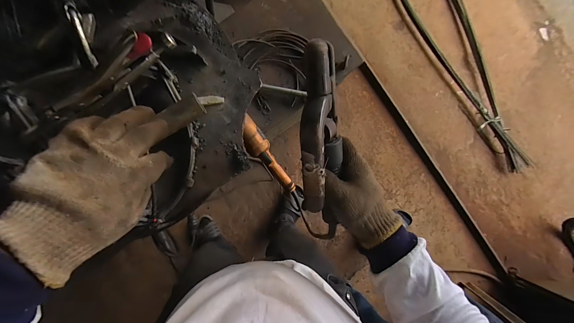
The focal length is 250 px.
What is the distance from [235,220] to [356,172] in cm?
97.4

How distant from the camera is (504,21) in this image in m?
1.282

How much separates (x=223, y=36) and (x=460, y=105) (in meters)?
1.237

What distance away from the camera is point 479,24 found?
1.305 metres

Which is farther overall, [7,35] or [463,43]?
[463,43]

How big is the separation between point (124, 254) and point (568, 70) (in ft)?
7.791

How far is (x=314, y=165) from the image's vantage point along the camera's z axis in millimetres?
279

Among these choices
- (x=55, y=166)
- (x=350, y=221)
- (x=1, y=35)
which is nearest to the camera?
(x=55, y=166)

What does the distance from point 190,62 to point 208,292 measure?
0.319m

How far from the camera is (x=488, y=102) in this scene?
119.9 cm

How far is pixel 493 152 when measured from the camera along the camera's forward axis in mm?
1243

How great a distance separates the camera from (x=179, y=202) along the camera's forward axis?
0.376 m

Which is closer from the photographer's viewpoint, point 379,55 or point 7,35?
point 7,35

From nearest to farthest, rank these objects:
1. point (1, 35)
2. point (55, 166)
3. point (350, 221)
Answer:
point (55, 166) < point (350, 221) < point (1, 35)

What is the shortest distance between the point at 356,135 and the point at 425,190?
42.5 cm

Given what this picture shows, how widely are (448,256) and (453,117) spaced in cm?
66.7

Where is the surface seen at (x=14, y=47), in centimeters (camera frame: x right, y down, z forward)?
(-41.0, -17.2, 38.4)

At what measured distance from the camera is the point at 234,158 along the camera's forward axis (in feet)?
1.250

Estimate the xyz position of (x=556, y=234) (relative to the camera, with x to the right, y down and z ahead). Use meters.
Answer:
(1.335, 0.359, 1.264)

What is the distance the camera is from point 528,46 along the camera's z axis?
4.347 feet

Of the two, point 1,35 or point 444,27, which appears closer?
point 1,35

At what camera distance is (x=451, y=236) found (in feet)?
4.035

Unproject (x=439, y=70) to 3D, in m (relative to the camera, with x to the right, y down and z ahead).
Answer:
(0.730, -0.434, 1.219)
